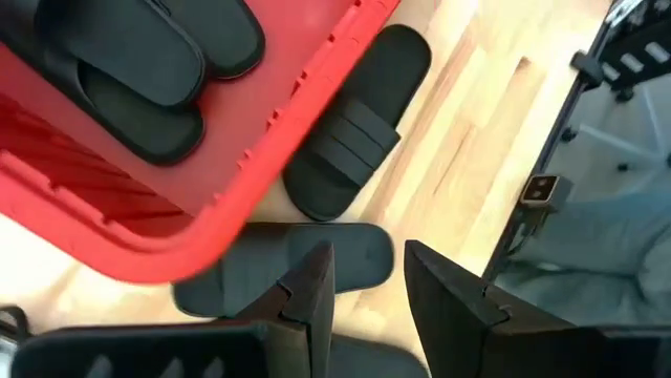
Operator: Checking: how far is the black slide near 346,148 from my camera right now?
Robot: Depth: 366 millimeters.
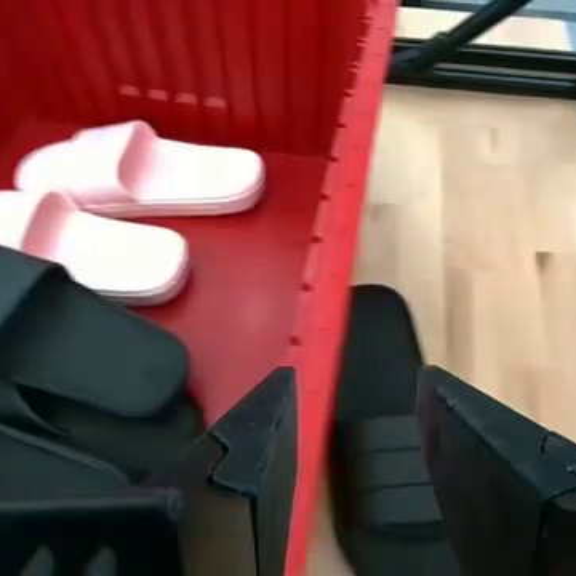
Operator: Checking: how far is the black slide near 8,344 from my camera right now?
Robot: Depth: 360 millimeters.
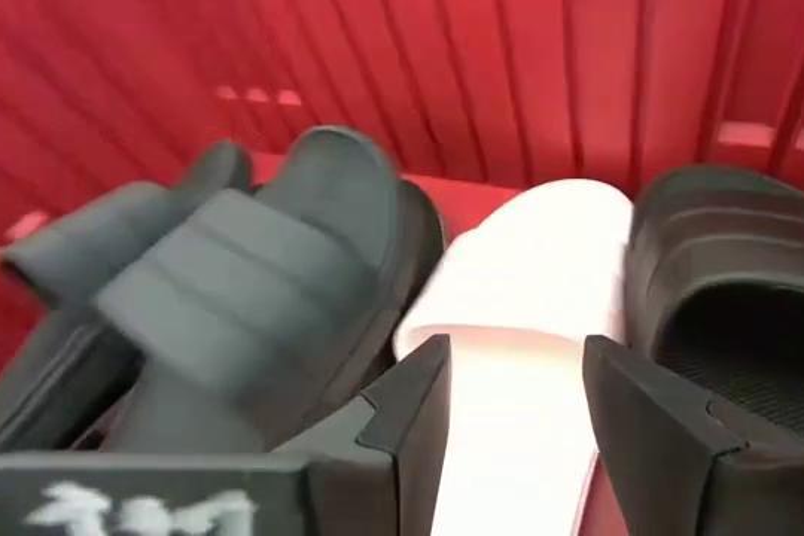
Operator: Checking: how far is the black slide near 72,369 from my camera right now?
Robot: Depth: 218 millimeters.
